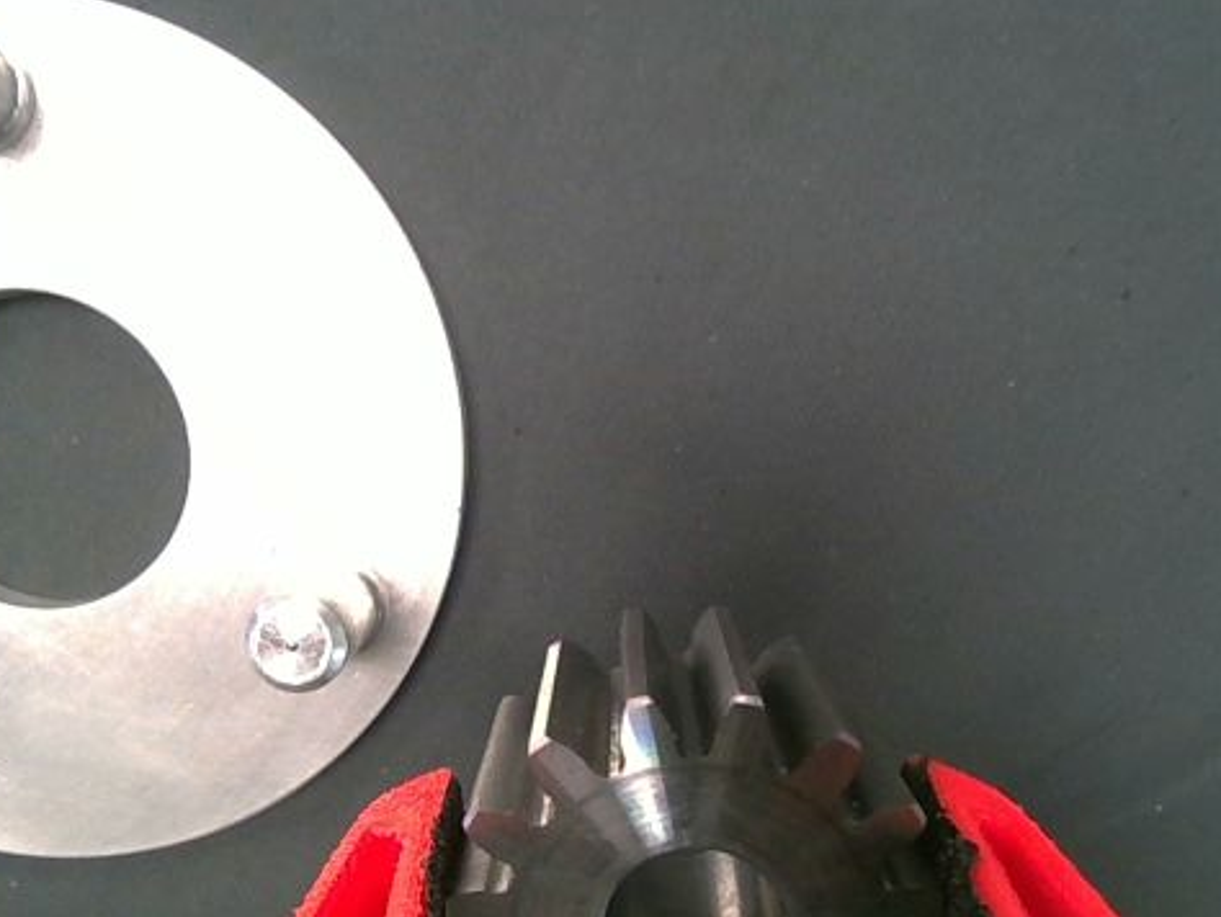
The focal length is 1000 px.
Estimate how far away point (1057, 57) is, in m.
0.15
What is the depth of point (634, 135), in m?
0.15
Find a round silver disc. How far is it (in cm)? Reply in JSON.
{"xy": [168, 197], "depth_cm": 14.7}
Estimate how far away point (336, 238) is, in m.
0.15
